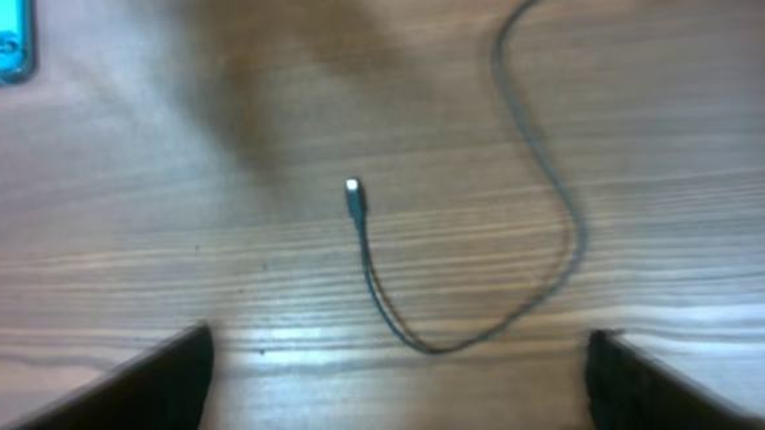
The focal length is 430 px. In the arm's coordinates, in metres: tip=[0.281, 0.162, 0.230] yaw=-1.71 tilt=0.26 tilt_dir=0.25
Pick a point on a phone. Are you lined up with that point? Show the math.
Phone: pixel (9, 36)
Where the gripper would land: (433, 179)
Gap right in the picture ~ -0.347 m
Gap up in the picture ~ 0.112 m
Picture right, in the arm's axes = (cos(yaw), sin(yaw)) = (cos(-1.71), sin(-1.71)) = (-0.139, -0.990)
Picture up, in the arm's axes = (-sin(yaw), cos(yaw)) = (0.990, -0.139)
Move = gap right * picture right + gap up * picture up = -0.347 * (-0.139, -0.990) + 0.112 * (0.990, -0.139) = (0.159, 0.328) m
New position = tip + move = (0.281, 0.162) + (0.159, 0.328) = (0.440, 0.490) m
Length of the move = sqrt(0.159**2 + 0.328**2) = 0.365 m
Lined up (within 0.02 m)? 0.365 >= 0.02, so no
